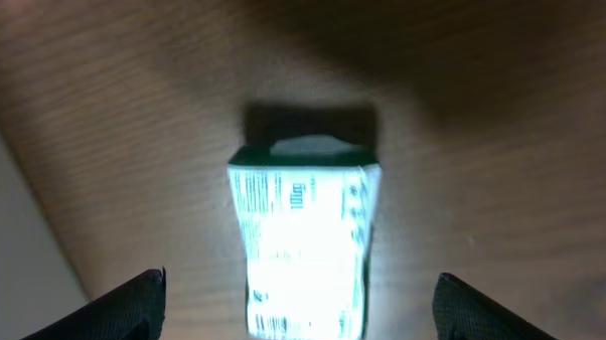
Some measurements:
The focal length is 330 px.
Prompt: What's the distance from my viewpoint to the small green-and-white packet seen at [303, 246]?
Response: Around 12.4 centimeters

